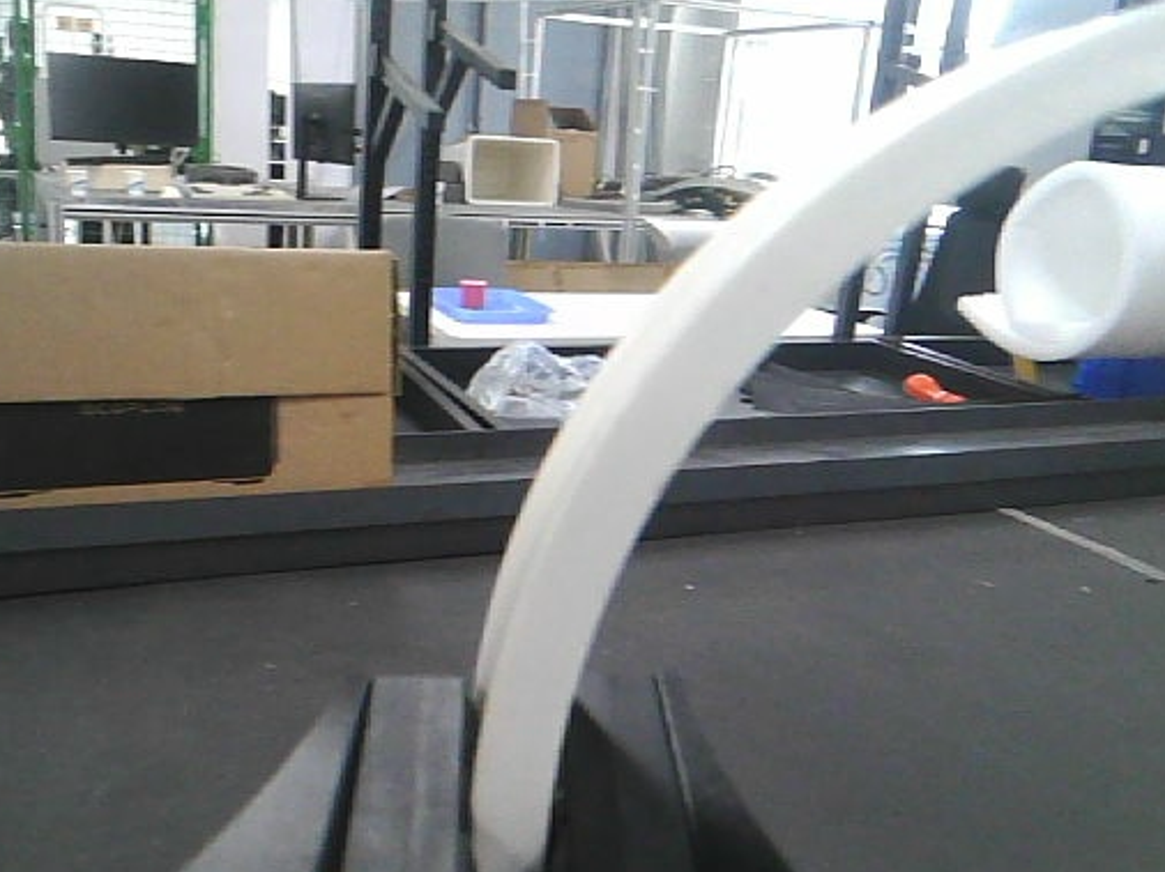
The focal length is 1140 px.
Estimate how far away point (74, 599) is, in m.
0.940
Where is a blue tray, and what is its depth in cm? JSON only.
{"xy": [489, 304], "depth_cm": 240.8}
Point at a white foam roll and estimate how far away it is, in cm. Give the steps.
Location: (1138, 258)
Edges: (1105, 164), (1105, 360)
Apparent span = 360 - 164 = 196 px
True span ≈ 29.4 cm
Distance = focal length * true span / apparent span = 1140 * 29.4 / 196 = 171.0 cm
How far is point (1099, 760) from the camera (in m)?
0.805
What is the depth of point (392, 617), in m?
0.942
